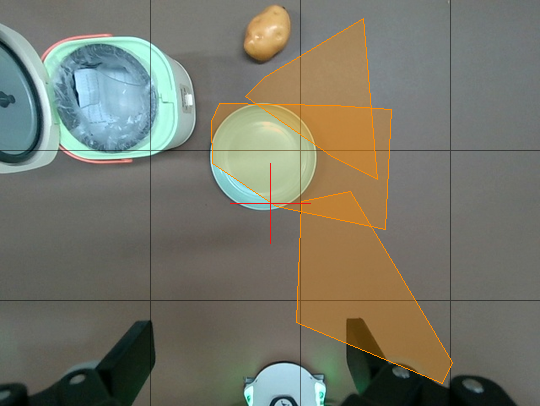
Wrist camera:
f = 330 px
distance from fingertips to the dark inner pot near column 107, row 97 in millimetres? 405 mm
